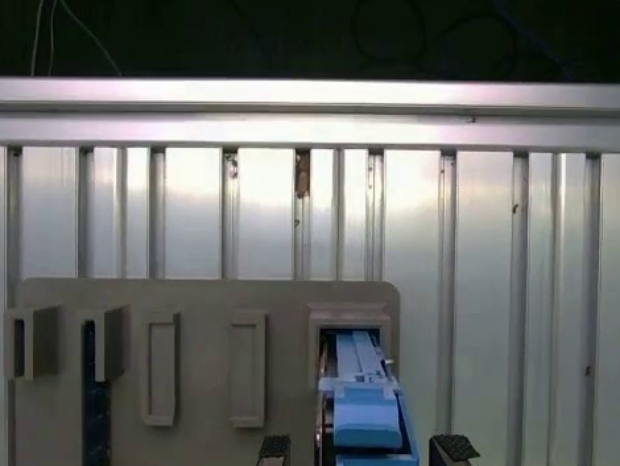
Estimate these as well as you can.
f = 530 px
**Quick one: depth of the spot at (x=15, y=425)?**
around 29.5 cm

**What's the distance between the spot at (x=393, y=448) and the spot at (x=40, y=440)?**
around 24.1 cm

**Which is nearer in depth, the spot at (x=393, y=448) or the spot at (x=40, y=440)?**
the spot at (x=393, y=448)

**For this image, determine the depth of the spot at (x=197, y=54).**
around 113.3 cm

